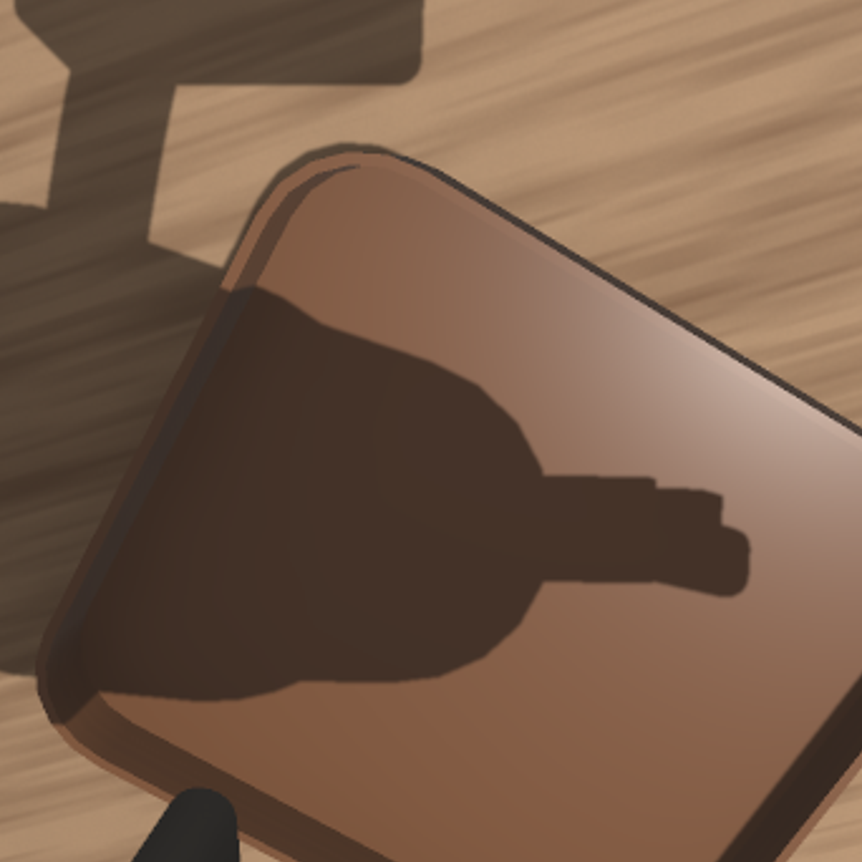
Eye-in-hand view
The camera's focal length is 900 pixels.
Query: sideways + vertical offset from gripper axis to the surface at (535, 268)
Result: 0.9 centimeters left; 6.3 centimeters up
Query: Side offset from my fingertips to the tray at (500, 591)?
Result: 1.7 centimeters left
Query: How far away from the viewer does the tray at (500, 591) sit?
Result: 18.3 centimeters
